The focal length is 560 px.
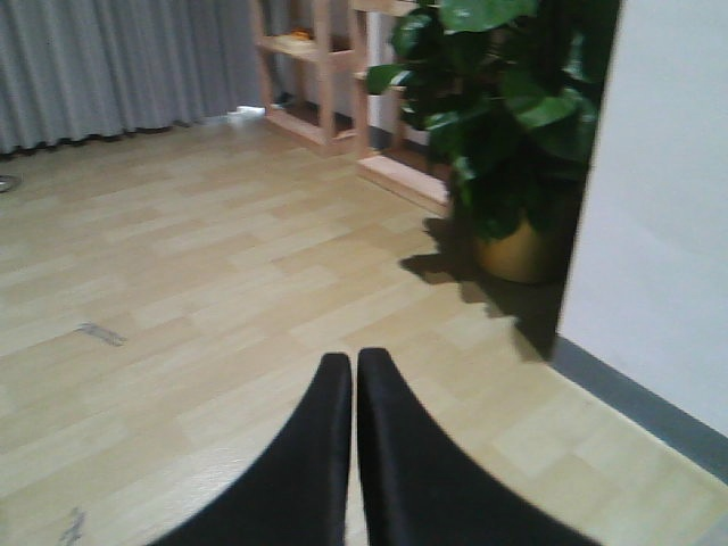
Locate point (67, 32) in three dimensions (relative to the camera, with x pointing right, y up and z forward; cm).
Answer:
(-138.7, 106.5, 277.5)

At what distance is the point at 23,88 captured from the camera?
2763 millimetres

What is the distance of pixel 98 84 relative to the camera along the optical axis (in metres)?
2.905

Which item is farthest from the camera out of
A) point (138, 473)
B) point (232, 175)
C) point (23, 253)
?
point (232, 175)

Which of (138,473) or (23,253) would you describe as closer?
(138,473)

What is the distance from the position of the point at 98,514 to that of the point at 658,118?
1.319 meters

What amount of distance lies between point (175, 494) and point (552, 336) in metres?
1.057

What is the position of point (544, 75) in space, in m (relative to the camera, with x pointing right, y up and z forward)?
(0.476, 0.432, 1.405)

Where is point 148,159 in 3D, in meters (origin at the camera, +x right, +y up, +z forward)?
(-1.021, 0.454, 2.846)

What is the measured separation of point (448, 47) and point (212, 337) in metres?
1.005

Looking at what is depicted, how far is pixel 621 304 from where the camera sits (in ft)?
4.147

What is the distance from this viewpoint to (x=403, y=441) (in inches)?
3.24

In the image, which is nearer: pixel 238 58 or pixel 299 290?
pixel 299 290

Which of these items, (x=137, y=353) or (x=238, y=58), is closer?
(x=137, y=353)

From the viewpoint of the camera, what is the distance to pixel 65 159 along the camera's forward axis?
2827 millimetres

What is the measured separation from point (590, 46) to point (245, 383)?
117.5 cm

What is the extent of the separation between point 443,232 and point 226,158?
1.272m

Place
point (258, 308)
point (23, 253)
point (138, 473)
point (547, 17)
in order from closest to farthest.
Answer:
1. point (138, 473)
2. point (547, 17)
3. point (258, 308)
4. point (23, 253)

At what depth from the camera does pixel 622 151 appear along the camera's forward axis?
115.1 centimetres

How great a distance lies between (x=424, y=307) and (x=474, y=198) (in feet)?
1.241

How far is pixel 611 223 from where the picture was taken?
122.1 centimetres

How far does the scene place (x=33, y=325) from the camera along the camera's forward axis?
5.412ft

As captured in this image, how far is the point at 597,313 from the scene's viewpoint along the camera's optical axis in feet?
4.342
